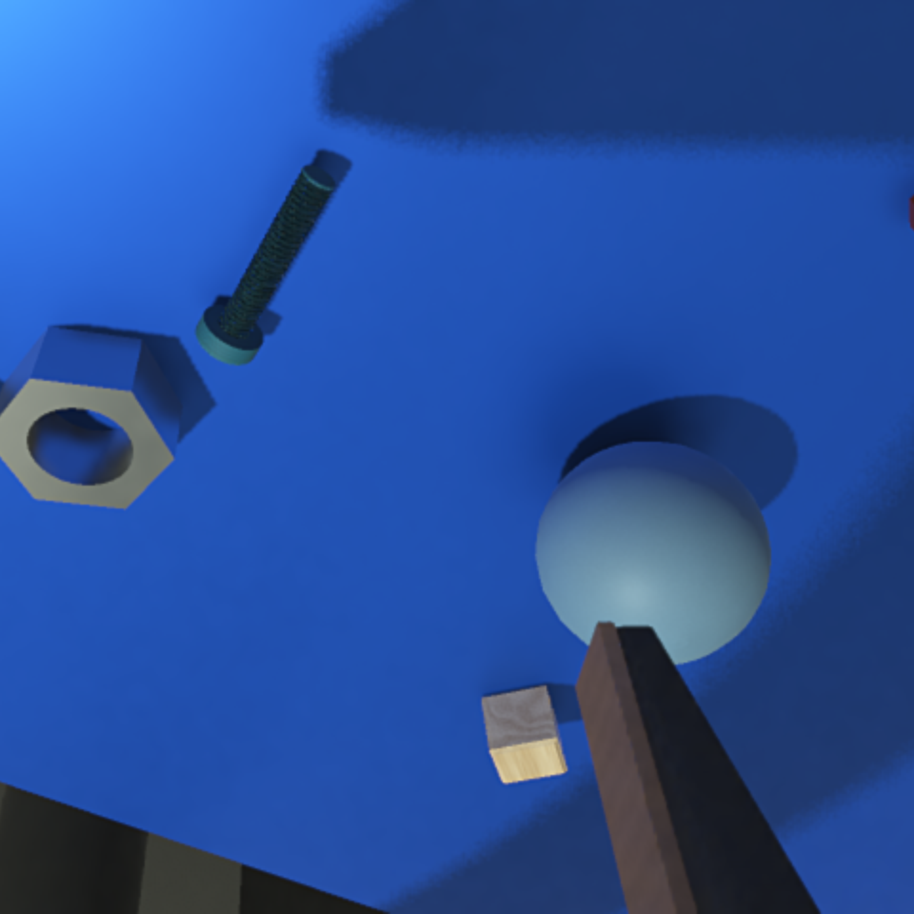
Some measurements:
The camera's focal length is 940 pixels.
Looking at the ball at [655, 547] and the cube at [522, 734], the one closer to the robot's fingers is the ball.
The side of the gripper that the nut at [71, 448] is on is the left.
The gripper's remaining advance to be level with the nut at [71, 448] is 12cm.
